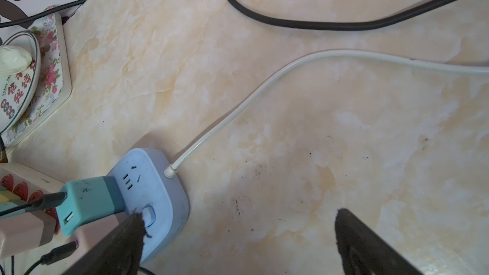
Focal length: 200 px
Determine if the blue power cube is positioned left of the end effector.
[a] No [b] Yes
b
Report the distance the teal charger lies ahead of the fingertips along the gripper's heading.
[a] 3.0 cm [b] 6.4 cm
b
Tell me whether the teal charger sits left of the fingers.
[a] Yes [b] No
a
